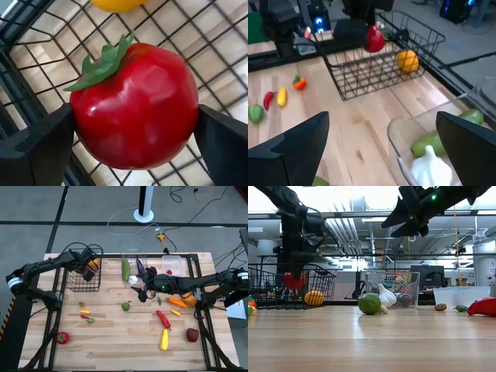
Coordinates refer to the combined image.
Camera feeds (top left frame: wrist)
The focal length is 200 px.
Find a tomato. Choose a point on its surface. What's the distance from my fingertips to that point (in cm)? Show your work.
Where the fingertips would meet: pixel (134, 111), depth ≈ 11.0 cm
Tomato: pixel (134, 107), depth ≈ 8.4 cm
Forward = object depth − fingertip depth = 8.4 − 11.0 = -2.6 cm
Right of the fingertips ≈ -0.2 cm
Down from the fingertips ≈ -0.6 cm
Distance = √(forward² + right² + down²) = √((-2.6)² + (-0.2)² + (-0.6)²) = 2.7 cm
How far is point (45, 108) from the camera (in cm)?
24.8
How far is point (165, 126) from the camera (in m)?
0.086
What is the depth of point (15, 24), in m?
0.229
